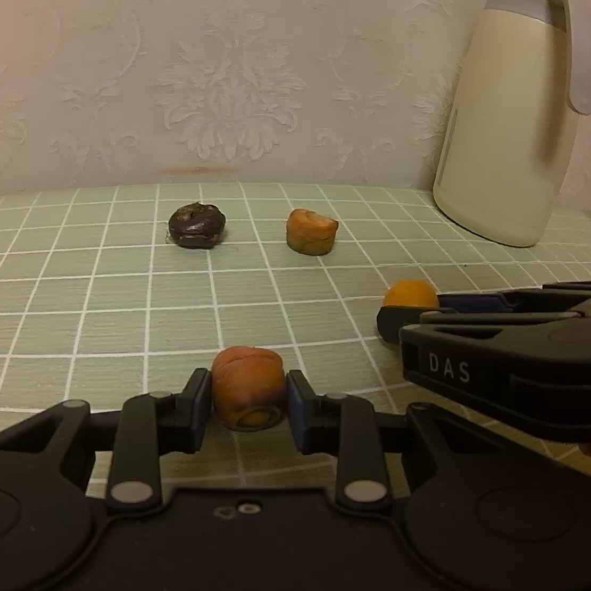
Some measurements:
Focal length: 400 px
**Question:** How broad is the dark brown fruit, in centimeters? Reply in plain English.
**Answer:** Side to side, the width of the dark brown fruit is about 4.0 cm.

**Question:** From where the camera stands, is the tall cream thermos jug or the green checked tablecloth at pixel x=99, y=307 closer? Reply in plain English.
**Answer:** Of the tall cream thermos jug and the green checked tablecloth, the camera is closer to the green checked tablecloth.

**Question:** I'm curious how wide the orange fruit chunk is. Report lengths in centimeters. Reply in plain English.
**Answer:** Measured across, the orange fruit chunk comes to 3.6 cm.

